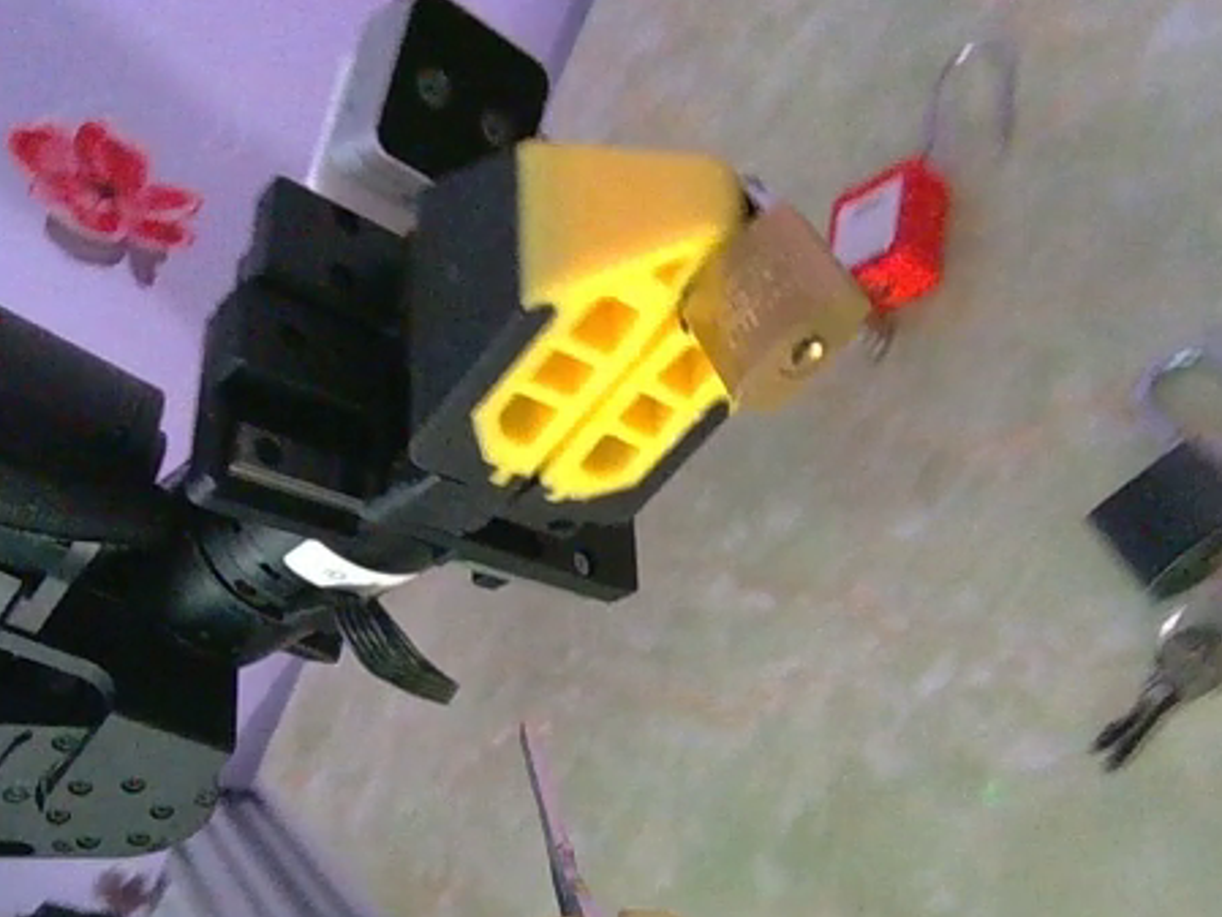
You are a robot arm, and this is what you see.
Query: Which is it in the photo: is the red lock at <891, 221> to the left or to the right of the black lock at <1168, 510>? Return JSON.
Result: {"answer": "left"}
Query: In the image, to move the black lock at <1168, 510> to the red lock at <891, 221>, is the direction down or up? Return JSON.
Result: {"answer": "up"}
Query: In comparison with the brass lock at <787, 325>, is the black lock at <1168, 510> positioned left or right in the photo? Return JSON.
Result: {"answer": "right"}
Query: would the red lock at <891, 221> travel farther from the camera or closer to it on its way to the brass lock at <787, 325>? Return JSON.
Result: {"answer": "closer"}
Query: Please say whether the brass lock at <787, 325> is too wide for gripper fingers that open to 0.036 metres. Return JSON.
Result: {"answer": false}
Query: If the black lock at <1168, 510> stays put, does the brass lock at <787, 325> need a nudge closer to the camera or farther from the camera to meet it? Return JSON.
Result: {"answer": "farther"}
Query: With the black lock at <1168, 510> as the reference, is the brass lock at <787, 325> down or up on screen? Return JSON.
Result: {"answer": "up"}
